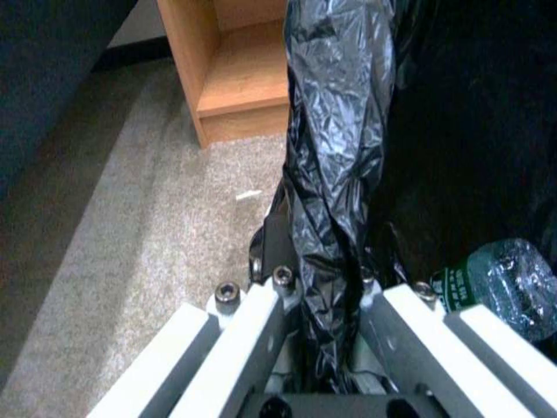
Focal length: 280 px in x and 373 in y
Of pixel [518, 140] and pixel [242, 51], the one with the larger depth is pixel [242, 51].
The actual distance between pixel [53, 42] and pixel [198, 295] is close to 32.8 centimeters.
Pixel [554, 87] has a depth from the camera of 15.4 centimeters.
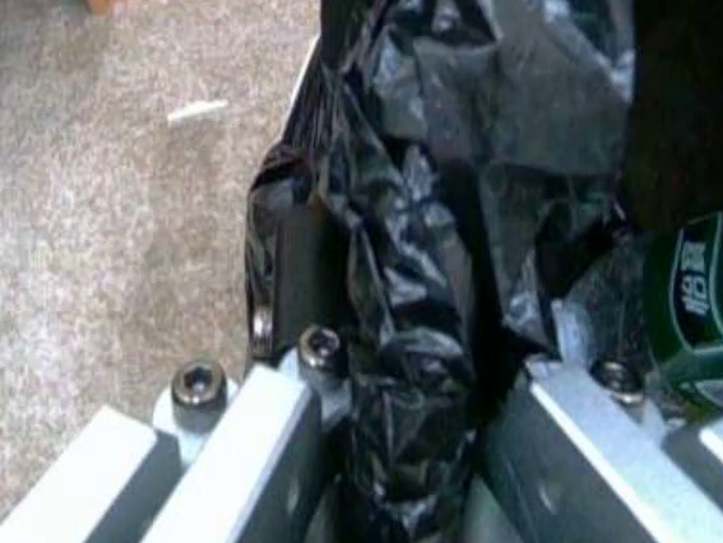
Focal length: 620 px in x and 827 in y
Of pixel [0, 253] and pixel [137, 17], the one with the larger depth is pixel [137, 17].
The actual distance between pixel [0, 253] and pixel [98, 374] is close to 12.5 centimeters.
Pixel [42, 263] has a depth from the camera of 43.5 centimeters.
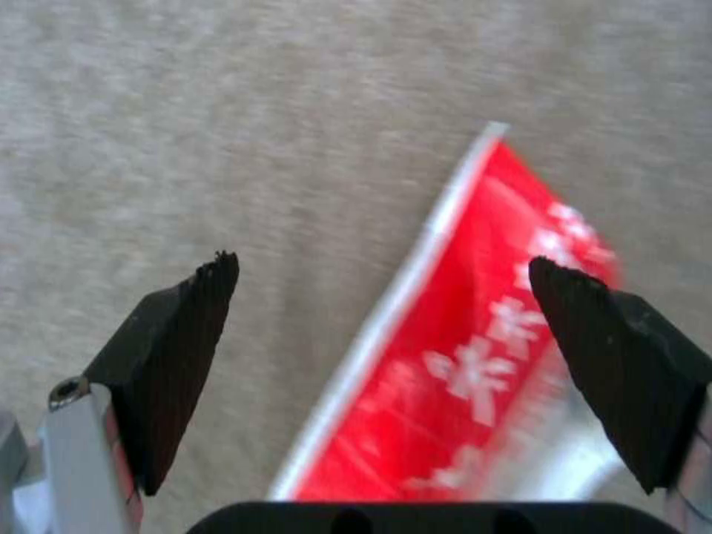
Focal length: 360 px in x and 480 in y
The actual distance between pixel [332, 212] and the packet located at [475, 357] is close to 9.0 centimeters.
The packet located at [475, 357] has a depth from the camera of 16.9 centimeters.
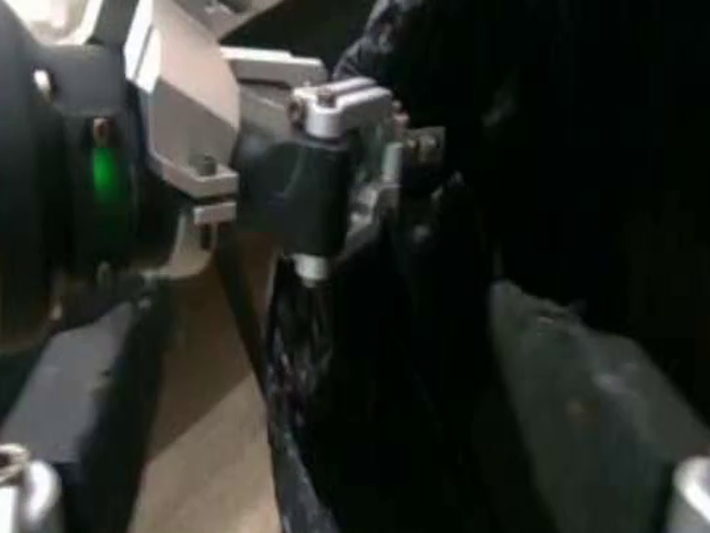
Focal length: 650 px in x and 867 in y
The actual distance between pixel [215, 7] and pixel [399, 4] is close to 8.9 centimeters.
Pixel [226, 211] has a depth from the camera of 21.2 centimeters.
